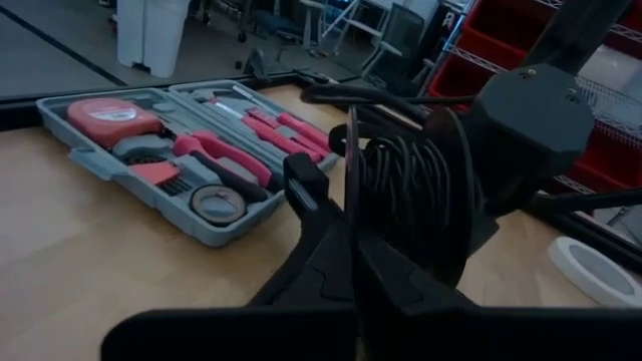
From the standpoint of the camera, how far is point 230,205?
258 millimetres

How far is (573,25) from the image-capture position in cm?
24.4

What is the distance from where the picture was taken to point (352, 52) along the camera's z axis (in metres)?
4.66

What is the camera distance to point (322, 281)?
0.220 ft

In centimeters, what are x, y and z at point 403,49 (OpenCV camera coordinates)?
(80.1, -132.7, 321.0)

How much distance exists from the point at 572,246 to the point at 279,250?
430 mm

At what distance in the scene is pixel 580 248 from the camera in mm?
454

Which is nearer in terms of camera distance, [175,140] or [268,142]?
[175,140]

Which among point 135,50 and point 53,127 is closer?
point 53,127

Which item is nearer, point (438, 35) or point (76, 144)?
point (76, 144)

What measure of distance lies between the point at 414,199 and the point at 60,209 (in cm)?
23.3

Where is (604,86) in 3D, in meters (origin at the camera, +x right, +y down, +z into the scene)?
(1.614, -0.554, 1.842)

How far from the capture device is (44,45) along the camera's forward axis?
2.09m

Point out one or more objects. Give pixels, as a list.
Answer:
- cord [409,196]

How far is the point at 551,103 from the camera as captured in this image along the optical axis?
0.606ft

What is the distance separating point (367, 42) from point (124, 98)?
504.4 centimetres

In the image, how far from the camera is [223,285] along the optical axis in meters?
0.22

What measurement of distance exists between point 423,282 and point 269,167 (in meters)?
0.27
